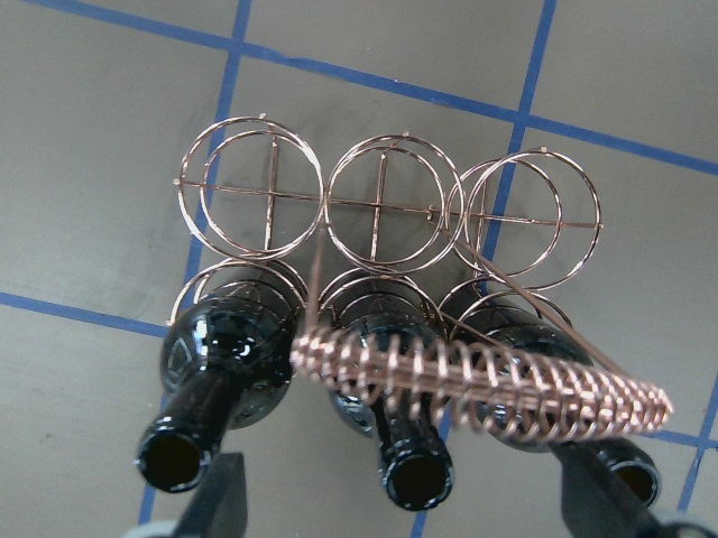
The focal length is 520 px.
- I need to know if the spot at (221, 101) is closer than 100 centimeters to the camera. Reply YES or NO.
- YES
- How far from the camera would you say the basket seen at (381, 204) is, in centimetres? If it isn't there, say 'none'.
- 44 centimeters
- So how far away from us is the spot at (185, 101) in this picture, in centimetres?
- 43 centimeters
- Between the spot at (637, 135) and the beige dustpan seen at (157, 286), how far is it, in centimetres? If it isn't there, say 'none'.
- none
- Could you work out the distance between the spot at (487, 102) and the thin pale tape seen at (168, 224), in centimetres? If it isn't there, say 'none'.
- none
